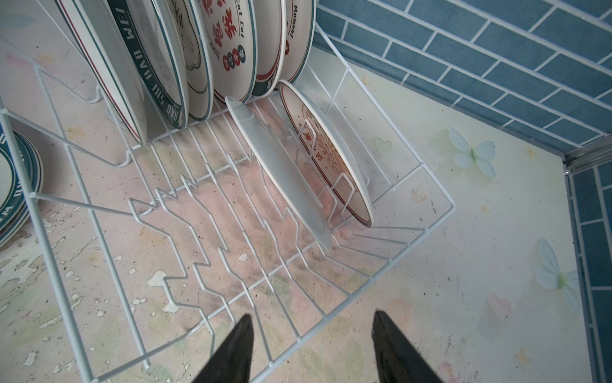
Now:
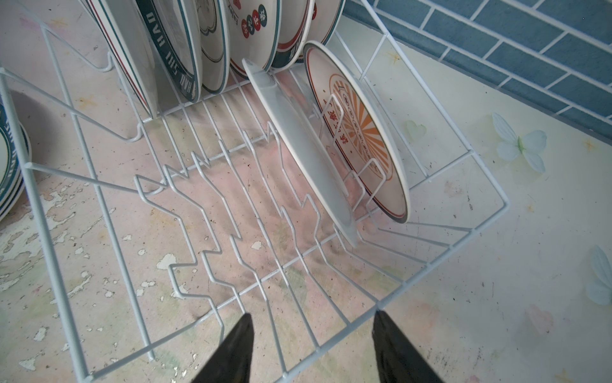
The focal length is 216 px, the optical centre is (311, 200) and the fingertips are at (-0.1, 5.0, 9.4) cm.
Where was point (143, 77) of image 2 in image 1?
[135, 109]
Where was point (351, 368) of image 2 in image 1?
[335, 364]
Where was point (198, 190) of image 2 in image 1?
[186, 209]
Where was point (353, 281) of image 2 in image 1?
[334, 284]
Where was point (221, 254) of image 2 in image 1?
[210, 267]
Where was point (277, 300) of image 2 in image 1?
[264, 307]
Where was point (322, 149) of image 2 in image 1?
[295, 168]
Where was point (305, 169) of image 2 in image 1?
[281, 187]
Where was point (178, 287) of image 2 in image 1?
[172, 297]
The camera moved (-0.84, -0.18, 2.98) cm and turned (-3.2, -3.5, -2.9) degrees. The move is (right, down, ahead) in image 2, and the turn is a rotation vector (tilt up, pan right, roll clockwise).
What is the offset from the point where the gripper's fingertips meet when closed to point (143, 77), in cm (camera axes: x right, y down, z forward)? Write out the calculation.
Same point in image 1: (135, 109)
Lens distortion: small
With the camera's turn undone = (135, 109) rotated by (3.2, 3.5, 2.9) degrees = (157, 91)
Parallax in x = 157 − 143 = 14 px
Pixels from centre = 157 − 311 = -154 px
Depth = (focal length × move right − pixels from centre × move ahead) / parallax = (216 × (-0.84) − (-154) × 2.98) / 14 = (-181.44 − (-458.92)) / 14 = 277.48 / 14 = 19.8 cm
Right of the camera ≈ -15.4 cm
Down from the camera ≈ -10.6 cm
From the fingertips = (right, down, depth) − fingertips = (-15.4, -10.6, 19.8) − (-0.1, 5.0, 9.4) = (-15.3, -15.6, 10.4) cm
Would the fingertips close on that exact spot? no
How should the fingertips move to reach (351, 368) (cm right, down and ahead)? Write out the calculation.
Same point in image 1: (335, 364)
Lens distortion: small
With the camera's turn undone = (335, 364) rotated by (3.2, 3.5, 2.9) degrees = (339, 348)
Parallax in y = 348 − 368 = -20 px
Pixels from centre = 348 − 200 = 148 px
Depth = (focal length × move down − pixels from centre × move ahead) / parallax = (216 × (-0.18) − 148 × 2.98) / (-20) = (-38.88 − 441.04) / (-20) = -479.92 / (-20) = 24.0 cm
Right of the camera ≈ 4.4 cm
Down from the camera ≈ 17.4 cm
From the fingertips = (right, down, depth) − fingertips = (4.4, 17.4, 24.0) − (-0.1, 5.0, 9.4) = (4.5, 12.4, 14.6) cm
Would the fingertips close on that exact spot? no
